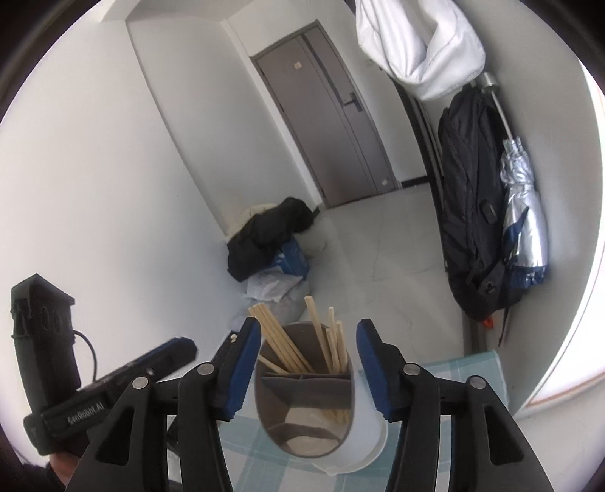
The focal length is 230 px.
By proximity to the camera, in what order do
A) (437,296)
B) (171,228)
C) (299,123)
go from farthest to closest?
(299,123) → (171,228) → (437,296)

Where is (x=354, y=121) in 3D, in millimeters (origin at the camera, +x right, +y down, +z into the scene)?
(445, -1403, 1982)

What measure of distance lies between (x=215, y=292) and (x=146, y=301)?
1.351 feet

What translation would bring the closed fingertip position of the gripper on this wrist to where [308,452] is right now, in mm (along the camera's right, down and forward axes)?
(-2, 141, 36)

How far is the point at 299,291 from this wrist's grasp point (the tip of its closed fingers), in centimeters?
114.4

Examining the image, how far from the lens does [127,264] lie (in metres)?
0.795

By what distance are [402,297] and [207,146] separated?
1.482 m

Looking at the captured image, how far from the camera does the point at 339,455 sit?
16.2 centimetres

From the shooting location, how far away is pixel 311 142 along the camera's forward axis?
226.4 centimetres

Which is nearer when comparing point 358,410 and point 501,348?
point 358,410

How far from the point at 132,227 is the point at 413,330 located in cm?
129.4

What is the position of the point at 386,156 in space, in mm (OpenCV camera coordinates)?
(782, -1078, 2096)

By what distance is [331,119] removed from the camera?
203.8 cm

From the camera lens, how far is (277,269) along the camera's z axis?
4.593 feet

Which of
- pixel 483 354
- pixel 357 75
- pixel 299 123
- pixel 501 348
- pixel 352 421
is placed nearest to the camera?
pixel 352 421

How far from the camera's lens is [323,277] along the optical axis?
4.781 feet

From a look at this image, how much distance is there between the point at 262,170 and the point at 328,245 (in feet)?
2.755

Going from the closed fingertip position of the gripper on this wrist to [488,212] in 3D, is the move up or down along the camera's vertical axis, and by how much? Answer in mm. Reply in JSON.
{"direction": "up", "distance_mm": 117}

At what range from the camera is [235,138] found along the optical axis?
5.172 feet

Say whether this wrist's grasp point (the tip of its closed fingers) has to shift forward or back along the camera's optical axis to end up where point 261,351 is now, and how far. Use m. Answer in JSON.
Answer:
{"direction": "forward", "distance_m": 0.104}

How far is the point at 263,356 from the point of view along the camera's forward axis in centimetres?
23.2

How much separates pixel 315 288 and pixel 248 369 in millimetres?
1305

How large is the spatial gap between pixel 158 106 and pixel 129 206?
2.310ft

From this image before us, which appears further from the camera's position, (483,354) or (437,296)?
(437,296)

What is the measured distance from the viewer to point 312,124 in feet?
7.001

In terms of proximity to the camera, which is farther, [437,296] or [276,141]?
[276,141]

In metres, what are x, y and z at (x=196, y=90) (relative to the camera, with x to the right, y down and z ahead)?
(-0.838, -1.280, 1.226)
